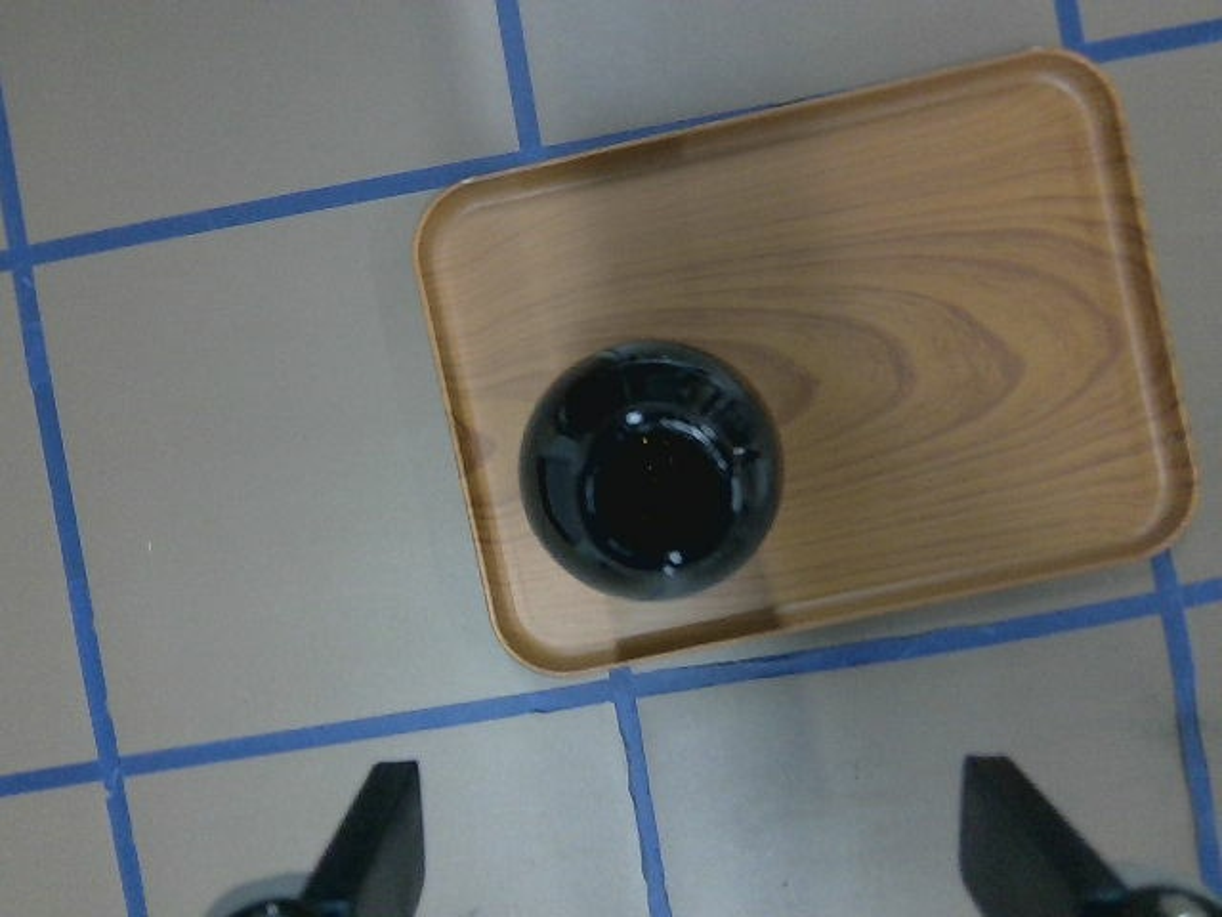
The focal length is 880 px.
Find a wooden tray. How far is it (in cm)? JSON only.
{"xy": [913, 256], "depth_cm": 39.0}
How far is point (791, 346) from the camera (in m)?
0.393
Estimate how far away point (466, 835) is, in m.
0.402
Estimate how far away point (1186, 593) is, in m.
0.390
